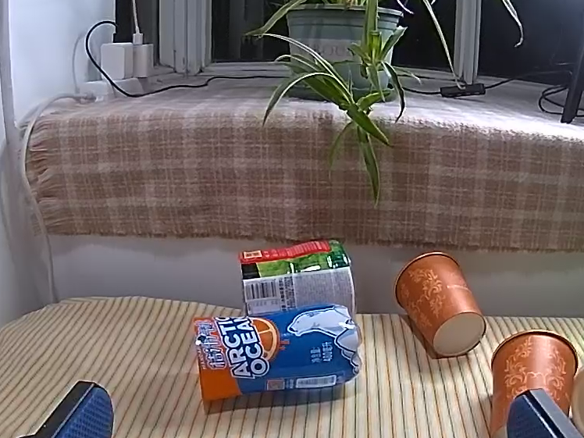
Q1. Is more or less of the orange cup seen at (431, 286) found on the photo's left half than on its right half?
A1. less

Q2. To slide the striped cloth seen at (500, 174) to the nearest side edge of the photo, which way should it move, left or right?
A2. right

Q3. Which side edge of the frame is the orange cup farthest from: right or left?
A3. left

